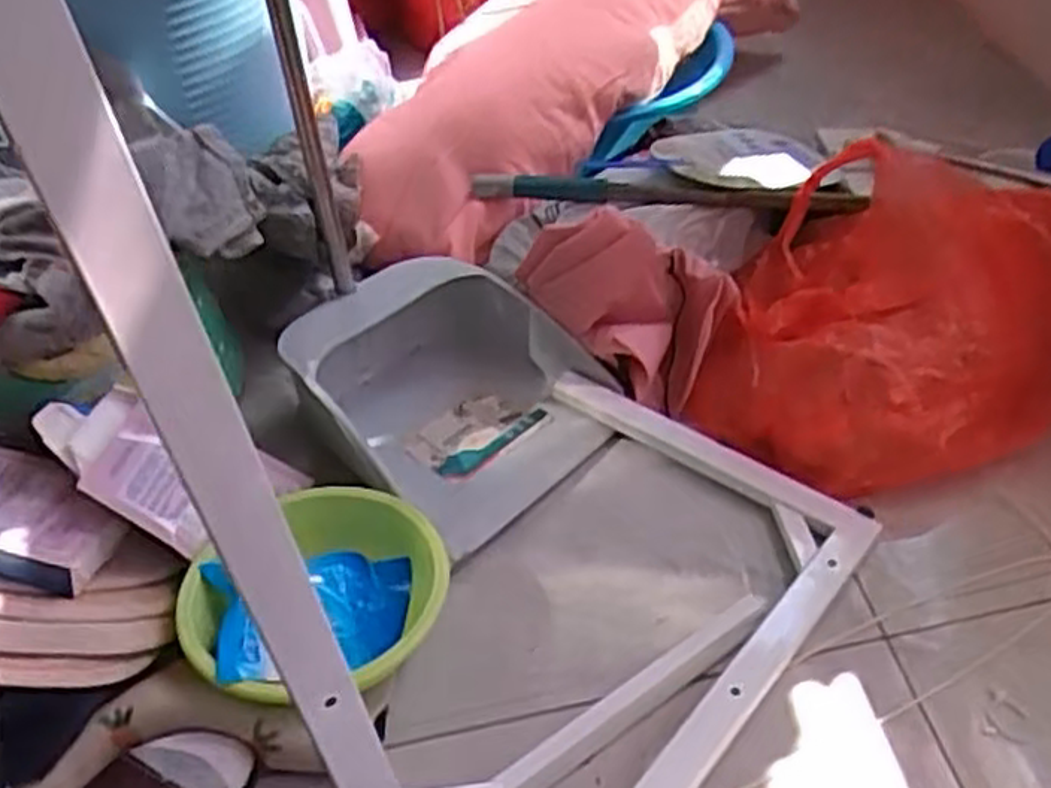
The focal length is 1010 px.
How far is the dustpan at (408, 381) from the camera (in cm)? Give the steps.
Endpoints: (337, 297), (539, 499)
Real span ≈ 26.9 cm
Span in the image = √((539 − 337)² + (499 − 297)²) = 286 px
Depth = focal length × real span ÷ span in the image = 1010 × 26.9 ÷ 286 = 95.0 cm
